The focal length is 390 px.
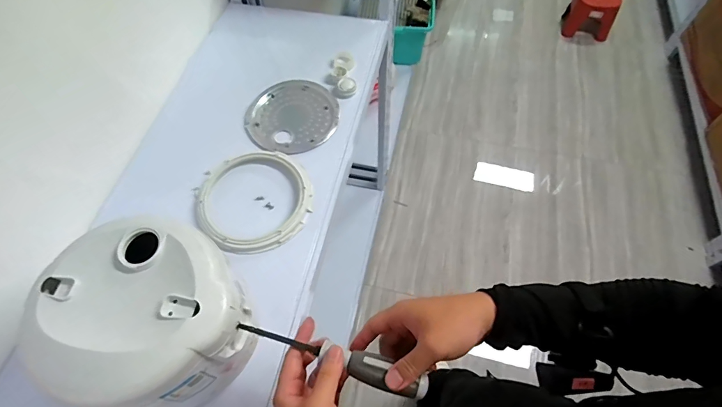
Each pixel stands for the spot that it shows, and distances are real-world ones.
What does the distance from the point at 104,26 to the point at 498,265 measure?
1531mm

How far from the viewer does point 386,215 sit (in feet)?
5.75

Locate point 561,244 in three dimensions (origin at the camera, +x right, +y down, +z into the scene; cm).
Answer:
(87.0, 18.1, 171.1)

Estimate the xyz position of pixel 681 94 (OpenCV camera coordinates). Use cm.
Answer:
(163.8, -55.6, 201.5)

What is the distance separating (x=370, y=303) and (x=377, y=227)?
324 millimetres

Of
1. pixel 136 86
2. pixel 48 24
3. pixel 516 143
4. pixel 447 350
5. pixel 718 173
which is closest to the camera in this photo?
pixel 447 350

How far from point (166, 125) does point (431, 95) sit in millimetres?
1467

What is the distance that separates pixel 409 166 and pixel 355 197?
38.5cm

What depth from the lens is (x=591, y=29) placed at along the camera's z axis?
2.32 meters

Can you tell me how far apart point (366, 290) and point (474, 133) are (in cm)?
102.3

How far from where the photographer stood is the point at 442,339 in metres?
0.37

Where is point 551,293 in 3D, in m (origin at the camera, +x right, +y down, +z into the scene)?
(0.194, 0.091, 0.403)

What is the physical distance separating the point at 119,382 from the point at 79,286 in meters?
0.12

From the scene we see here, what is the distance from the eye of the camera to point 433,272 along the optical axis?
1.69m

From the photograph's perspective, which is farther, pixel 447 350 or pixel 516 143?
pixel 516 143

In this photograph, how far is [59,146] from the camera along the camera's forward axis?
0.66 metres

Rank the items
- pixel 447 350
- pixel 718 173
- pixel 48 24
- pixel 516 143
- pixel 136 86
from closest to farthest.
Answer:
1. pixel 447 350
2. pixel 48 24
3. pixel 136 86
4. pixel 718 173
5. pixel 516 143

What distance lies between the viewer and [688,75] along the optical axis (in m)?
2.00

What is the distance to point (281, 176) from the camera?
0.72 metres

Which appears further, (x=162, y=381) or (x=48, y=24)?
(x=48, y=24)

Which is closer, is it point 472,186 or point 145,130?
point 145,130

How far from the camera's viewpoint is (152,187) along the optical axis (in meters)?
0.75

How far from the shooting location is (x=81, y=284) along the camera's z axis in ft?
1.38
